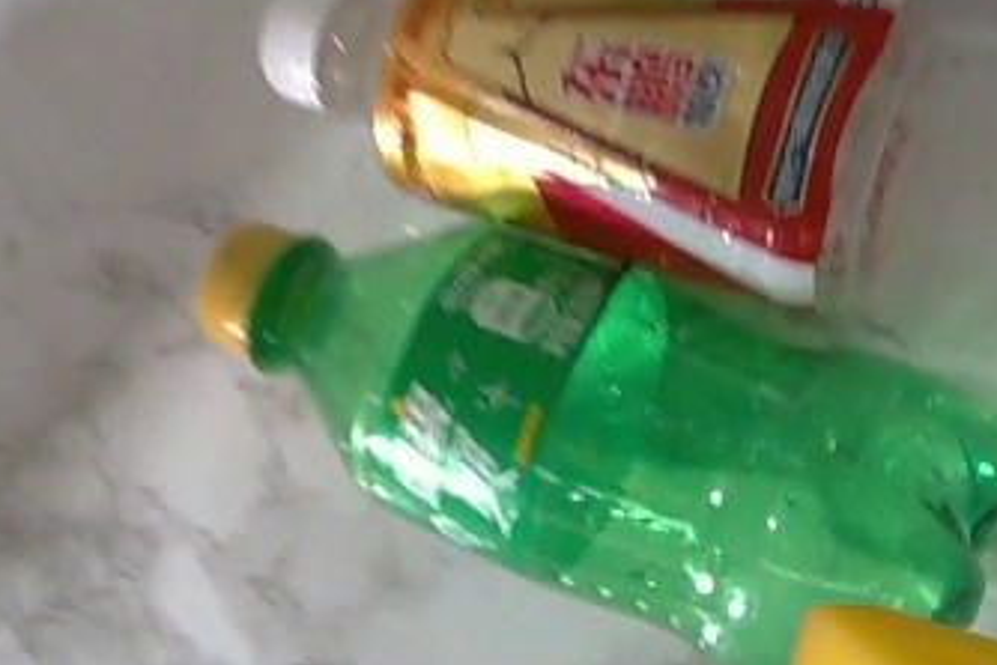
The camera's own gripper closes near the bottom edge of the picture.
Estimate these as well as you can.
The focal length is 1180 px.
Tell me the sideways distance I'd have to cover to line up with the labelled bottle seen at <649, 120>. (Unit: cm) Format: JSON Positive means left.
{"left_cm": -4.8}

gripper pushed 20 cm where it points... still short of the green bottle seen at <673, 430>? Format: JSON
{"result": false}

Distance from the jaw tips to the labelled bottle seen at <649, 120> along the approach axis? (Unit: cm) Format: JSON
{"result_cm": 12.0}

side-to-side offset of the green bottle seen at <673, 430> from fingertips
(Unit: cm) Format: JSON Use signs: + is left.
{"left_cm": -5.1}

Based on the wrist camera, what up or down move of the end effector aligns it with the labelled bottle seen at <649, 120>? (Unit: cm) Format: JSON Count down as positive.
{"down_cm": -0.2}

